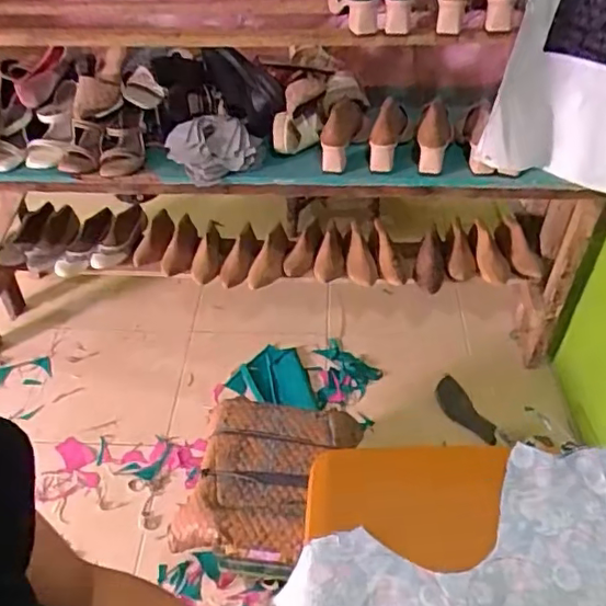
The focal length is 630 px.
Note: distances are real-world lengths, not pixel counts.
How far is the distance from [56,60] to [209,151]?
1.653 ft

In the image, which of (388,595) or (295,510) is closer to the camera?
(388,595)

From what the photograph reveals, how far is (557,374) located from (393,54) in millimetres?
950

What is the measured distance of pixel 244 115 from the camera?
142.9 centimetres

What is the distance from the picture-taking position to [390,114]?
4.327ft

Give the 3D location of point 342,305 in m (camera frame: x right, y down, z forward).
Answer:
(0.127, 0.008, 2.026)

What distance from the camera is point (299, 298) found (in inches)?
81.10

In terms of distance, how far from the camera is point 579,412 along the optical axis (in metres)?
1.69

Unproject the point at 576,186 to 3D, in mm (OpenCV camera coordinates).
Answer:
(578, -245, 1336)

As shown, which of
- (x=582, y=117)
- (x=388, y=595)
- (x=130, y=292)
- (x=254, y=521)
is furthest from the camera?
(x=130, y=292)

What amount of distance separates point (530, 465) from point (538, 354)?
110.0cm

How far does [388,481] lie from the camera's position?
683 mm

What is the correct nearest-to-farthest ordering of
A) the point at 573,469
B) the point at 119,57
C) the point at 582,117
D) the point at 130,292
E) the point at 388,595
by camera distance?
the point at 388,595, the point at 573,469, the point at 582,117, the point at 119,57, the point at 130,292

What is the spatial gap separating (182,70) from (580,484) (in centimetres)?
120.7

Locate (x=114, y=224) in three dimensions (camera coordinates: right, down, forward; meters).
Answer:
(-0.524, -0.219, 1.744)

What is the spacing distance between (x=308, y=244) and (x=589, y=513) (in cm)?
116.9

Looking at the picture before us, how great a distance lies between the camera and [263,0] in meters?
1.49

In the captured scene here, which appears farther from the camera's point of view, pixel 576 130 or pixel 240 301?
pixel 240 301

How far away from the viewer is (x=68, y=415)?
5.522 ft

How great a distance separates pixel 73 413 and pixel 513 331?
1268 mm

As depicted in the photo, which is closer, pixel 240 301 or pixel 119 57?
pixel 119 57

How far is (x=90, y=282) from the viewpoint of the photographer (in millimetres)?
2093

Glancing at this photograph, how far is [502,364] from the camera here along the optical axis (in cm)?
185.8
